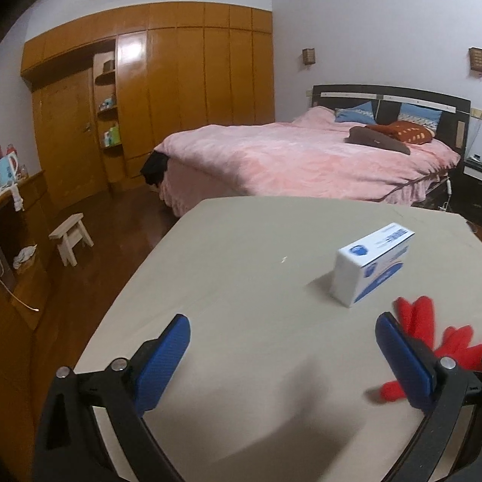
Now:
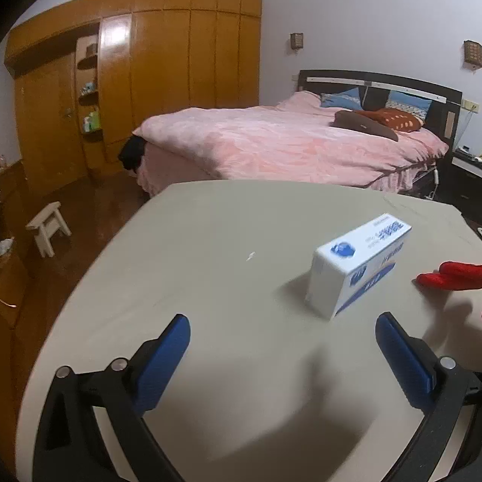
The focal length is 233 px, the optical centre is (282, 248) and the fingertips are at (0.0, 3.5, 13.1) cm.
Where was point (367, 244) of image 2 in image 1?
[377, 246]
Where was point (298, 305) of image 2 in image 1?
[323, 296]
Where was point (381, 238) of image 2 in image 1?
[388, 241]
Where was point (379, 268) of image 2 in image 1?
[388, 265]
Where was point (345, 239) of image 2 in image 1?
[360, 242]
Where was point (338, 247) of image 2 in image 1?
[354, 248]
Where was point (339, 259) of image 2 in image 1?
[355, 257]
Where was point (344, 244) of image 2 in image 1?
[359, 246]
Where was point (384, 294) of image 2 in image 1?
[393, 288]
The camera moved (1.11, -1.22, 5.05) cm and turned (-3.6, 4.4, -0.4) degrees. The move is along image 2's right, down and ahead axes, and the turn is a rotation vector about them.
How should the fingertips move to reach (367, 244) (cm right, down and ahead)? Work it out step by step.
Same point in image 1: (377, 246)
Lens distortion: small
Without the rotation = (377, 246) rotated by (3.6, -4.4, 0.4) degrees = (357, 232)
Shift in y = 232 - 244 = -12 px
Pixels from centre = 232 - 248 = -16 px
Depth = (focal length * move down - pixels from centre * move ahead) / shift = (233 * (-1.22) - (-16) * 5.05) / (-12) = (-284.26 - (-80.8)) / (-12) = -203.46 / (-12) = 17.0 cm
Right of the camera ~ 6.5 cm
Down from the camera ~ -0.3 cm
From the fingertips = (right, down, depth) - fingertips = (6.5, -0.3, 17.0) - (0.0, 3.5, 13.1) = (6.5, -3.8, 3.9) cm
Is that point where the fingertips would close? no
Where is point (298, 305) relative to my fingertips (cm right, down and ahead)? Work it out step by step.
Same point in image 1: (323, 296)
Lens distortion: small
Without the rotation = (323, 296) rotated by (3.6, -4.4, 0.4) degrees = (304, 281)
Shift in y = 281 - 305 = -24 px
Pixels from centre = 281 - 248 = 33 px
Depth = (focal length * move down - pixels from centre * move ahead) / shift = (233 * (-1.22) - 33 * 5.05) / (-24) = (-284.26 - 166.65) / (-24) = -450.91 / (-24) = 18.8 cm
Right of the camera = (x - centre x) * depth / focal length = (298 - 282) * 18.8 / 233 = 1.3 cm
Down from the camera = (y - centre y) * depth / focal length = (305 - 248) * 18.8 / 233 = 4.6 cm
From the fingertips = (right, down, depth) - fingertips = (1.3, 4.6, 18.8) - (0.0, 3.5, 13.1) = (1.3, 1.1, 5.7) cm
Is that point where the fingertips would close? no
